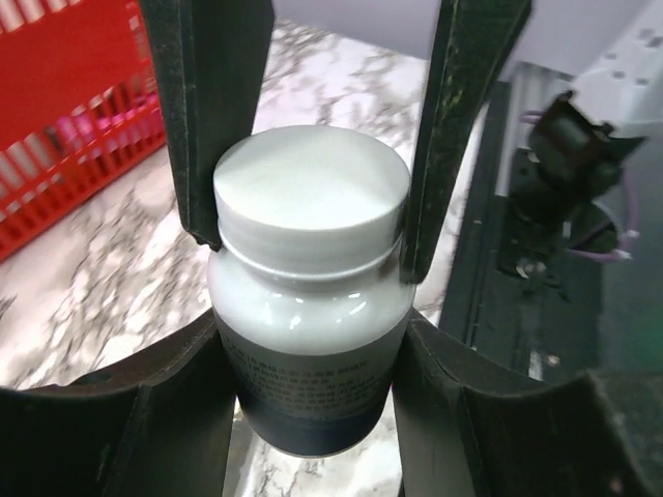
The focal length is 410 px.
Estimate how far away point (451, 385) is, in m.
0.069
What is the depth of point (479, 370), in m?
0.080
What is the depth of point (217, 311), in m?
0.090
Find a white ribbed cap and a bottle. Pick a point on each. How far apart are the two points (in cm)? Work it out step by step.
White ribbed cap: at (312, 196), depth ≈ 7.4 cm
Bottle: at (312, 304), depth ≈ 7.9 cm
Difference in the image plane ≈ 2.0 cm
Depth difference = 7.9 − 7.4 = 0.5 cm
Straight-line distance = √(difference in the image plane² + depth difference²) = √(2.0² + 0.5²) = 2.1 cm
